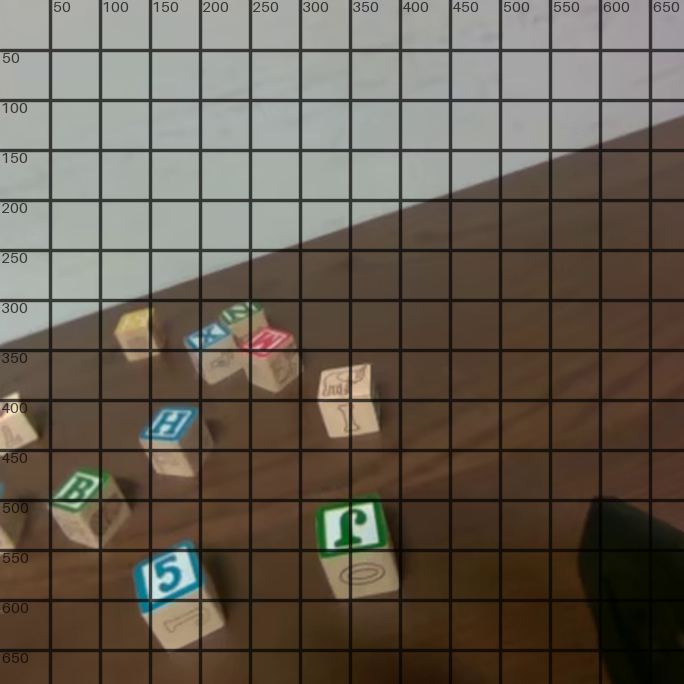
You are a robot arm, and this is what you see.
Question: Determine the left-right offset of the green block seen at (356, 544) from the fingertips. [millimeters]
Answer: 42 mm right.

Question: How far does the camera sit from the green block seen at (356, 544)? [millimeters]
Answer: 261 mm.

